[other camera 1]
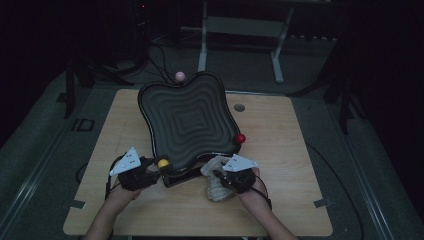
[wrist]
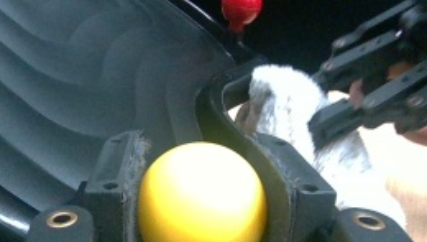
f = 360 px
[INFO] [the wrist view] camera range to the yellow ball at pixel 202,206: 82 mm
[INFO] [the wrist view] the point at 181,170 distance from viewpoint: 88 mm
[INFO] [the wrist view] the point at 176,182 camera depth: 86 mm
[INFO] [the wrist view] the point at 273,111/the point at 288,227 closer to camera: The point at 288,227
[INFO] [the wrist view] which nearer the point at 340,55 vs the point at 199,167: The point at 199,167
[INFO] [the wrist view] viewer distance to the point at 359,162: 232 mm
